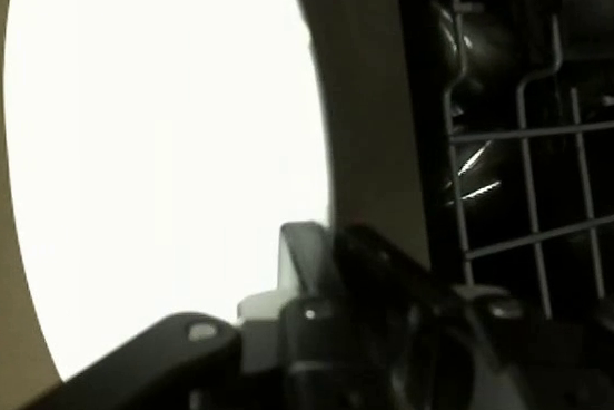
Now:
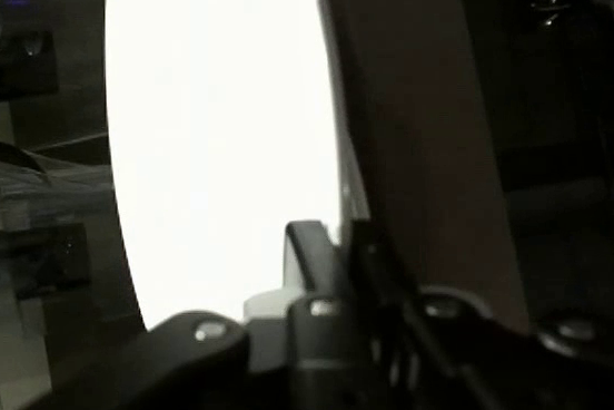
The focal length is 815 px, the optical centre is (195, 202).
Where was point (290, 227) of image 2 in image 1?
moved
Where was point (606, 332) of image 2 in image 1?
on the gripper
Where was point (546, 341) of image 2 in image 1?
on the gripper
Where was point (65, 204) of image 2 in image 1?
out of view
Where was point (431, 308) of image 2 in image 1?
on the gripper
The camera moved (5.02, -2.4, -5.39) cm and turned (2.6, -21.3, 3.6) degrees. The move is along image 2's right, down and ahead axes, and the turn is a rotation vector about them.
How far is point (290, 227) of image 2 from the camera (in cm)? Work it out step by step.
In image 1: it moved, so can't triangulate
Depth by eye: about 16.4 cm
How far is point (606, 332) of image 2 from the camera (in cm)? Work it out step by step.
In image 1: it moves with the camera, so can't triangulate
Depth by eye: about 12.1 cm
